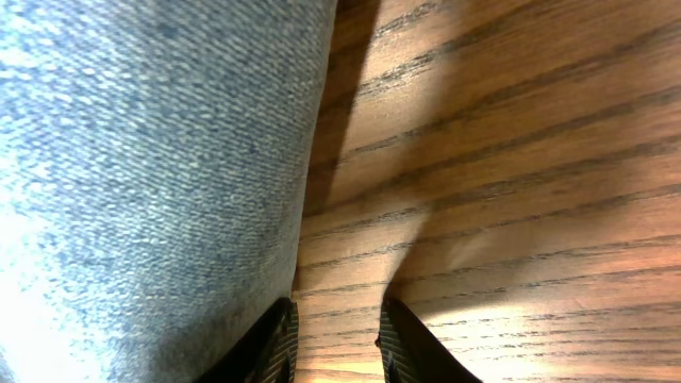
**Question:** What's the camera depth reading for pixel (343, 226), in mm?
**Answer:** Approx. 88 millimeters

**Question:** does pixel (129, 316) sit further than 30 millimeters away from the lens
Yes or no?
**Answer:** Yes

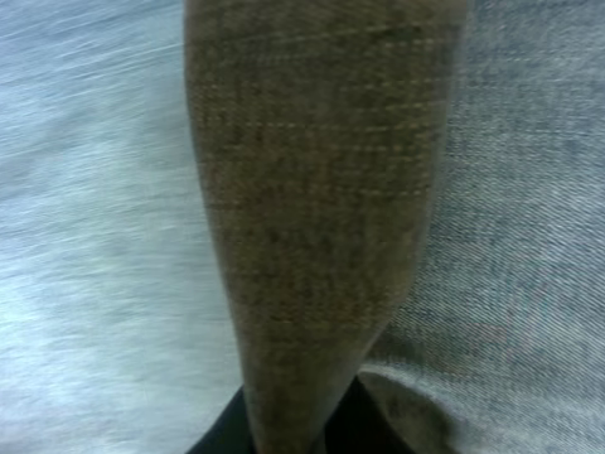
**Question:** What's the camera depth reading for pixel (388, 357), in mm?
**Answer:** Approx. 141 millimeters

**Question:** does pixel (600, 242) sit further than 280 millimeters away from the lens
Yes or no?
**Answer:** No

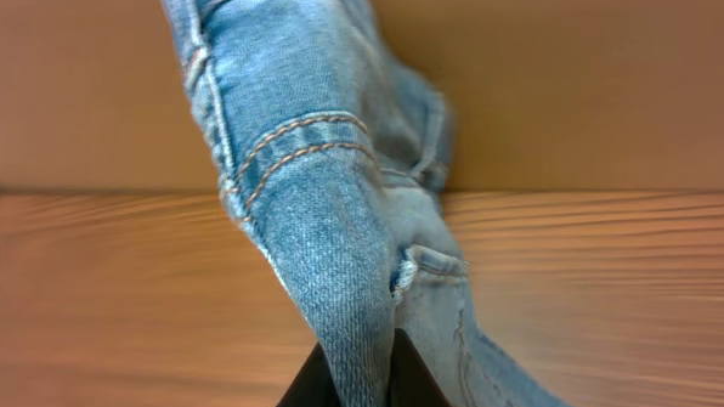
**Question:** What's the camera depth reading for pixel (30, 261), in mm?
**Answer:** Approx. 398 millimeters

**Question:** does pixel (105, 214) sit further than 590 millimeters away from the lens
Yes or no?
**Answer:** No

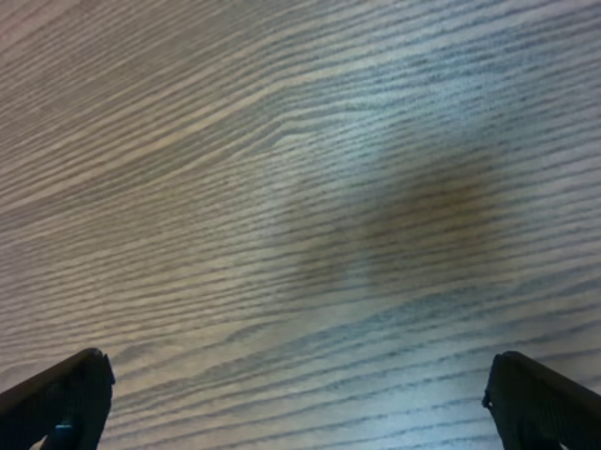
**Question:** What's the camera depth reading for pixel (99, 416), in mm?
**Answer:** Approx. 90 millimeters

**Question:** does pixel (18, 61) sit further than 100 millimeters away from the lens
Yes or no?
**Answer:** Yes

